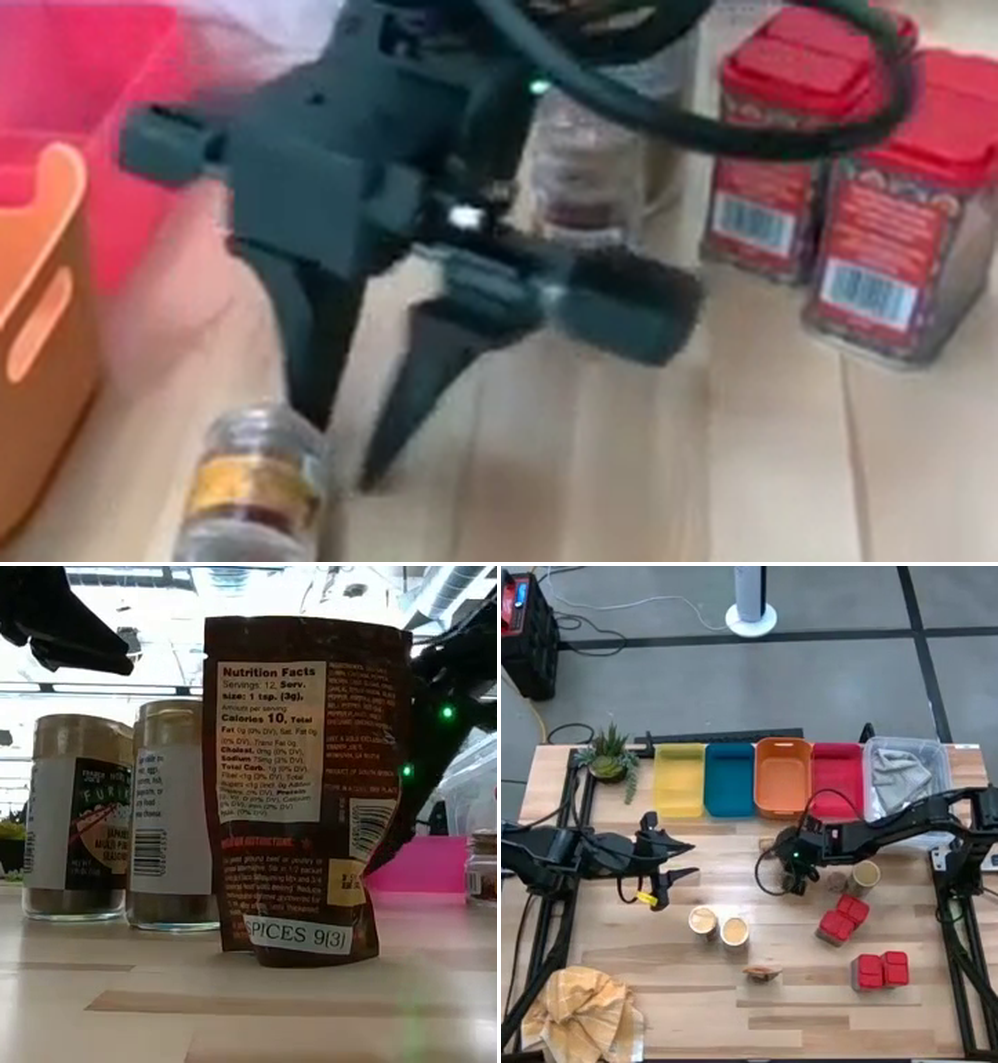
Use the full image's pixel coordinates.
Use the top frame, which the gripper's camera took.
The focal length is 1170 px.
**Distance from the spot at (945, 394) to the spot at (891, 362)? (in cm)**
2.1

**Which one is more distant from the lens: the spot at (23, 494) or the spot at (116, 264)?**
spot at (116, 264)

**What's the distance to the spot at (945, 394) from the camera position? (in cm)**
40.9

